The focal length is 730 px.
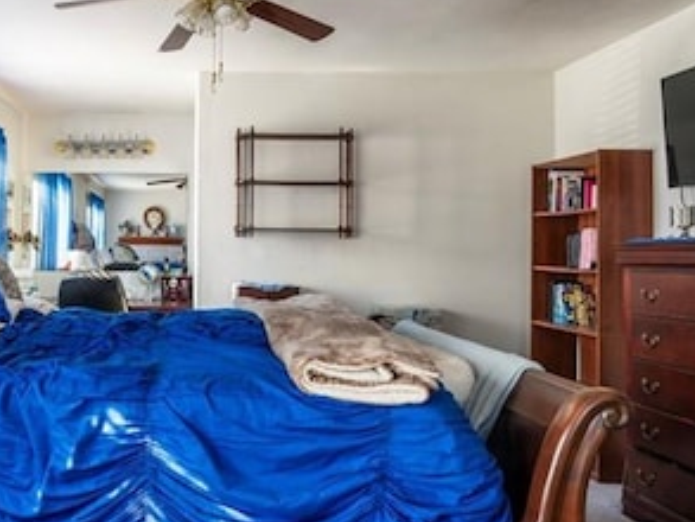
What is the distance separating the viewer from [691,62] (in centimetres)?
415

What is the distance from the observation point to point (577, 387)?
1724 mm

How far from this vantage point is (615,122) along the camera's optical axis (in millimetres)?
4793

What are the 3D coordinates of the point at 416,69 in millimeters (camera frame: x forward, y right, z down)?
(5248, 437, -1304)

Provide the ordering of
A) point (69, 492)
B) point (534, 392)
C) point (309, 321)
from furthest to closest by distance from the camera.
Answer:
point (309, 321)
point (534, 392)
point (69, 492)

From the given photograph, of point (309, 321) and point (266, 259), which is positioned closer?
point (309, 321)

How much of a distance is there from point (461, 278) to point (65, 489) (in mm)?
4037

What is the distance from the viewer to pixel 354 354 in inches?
70.7

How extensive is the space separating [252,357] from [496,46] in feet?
10.9

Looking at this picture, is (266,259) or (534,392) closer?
(534,392)

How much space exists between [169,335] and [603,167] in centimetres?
292

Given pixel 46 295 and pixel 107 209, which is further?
pixel 107 209

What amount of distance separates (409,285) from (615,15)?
205 cm

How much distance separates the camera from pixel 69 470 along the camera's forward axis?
1579 millimetres

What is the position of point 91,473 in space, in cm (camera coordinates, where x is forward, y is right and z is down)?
(159, -59, 49)

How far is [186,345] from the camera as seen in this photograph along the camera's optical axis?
2250mm

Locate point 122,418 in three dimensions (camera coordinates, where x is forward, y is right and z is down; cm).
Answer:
(163, -52, 37)

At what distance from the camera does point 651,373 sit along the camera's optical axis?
3.48 meters

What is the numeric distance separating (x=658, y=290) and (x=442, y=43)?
2.01 meters

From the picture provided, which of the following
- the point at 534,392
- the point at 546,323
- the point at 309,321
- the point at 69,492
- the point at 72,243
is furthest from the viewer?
the point at 72,243

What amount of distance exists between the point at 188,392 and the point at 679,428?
2405 millimetres

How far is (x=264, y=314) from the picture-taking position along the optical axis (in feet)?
8.99

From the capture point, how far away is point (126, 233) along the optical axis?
8.32 m
